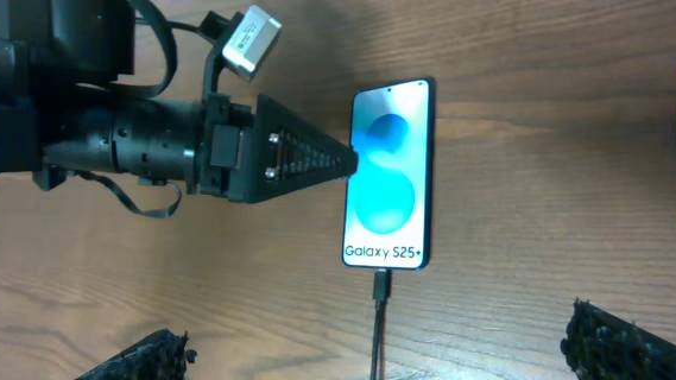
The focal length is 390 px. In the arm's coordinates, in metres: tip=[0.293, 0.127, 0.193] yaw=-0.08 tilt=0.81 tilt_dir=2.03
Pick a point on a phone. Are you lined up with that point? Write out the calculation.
Phone: pixel (389, 203)
Spot straight below the gripper: (498, 326)
Offset right in the picture: about -0.077 m
Offset up in the picture: about 0.094 m
Picture right, in the arm's axes = (cos(yaw), sin(yaw)) = (cos(-0.08), sin(-0.08)) = (0.997, -0.080)
Picture up, in the arm's axes = (-sin(yaw), cos(yaw)) = (0.080, 0.997)
Move = offset right * picture right + offset up * picture up = -0.077 * (0.997, -0.080) + 0.094 * (0.080, 0.997) = (-0.069, 0.100) m
New position = tip + move = (0.293, 0.127) + (-0.069, 0.100) = (0.224, 0.227) m
Length of the move = sqrt((-0.069)^2 + 0.100^2) = 0.121 m
Lined up (within 0.02 m)? 0.121 >= 0.02, so no
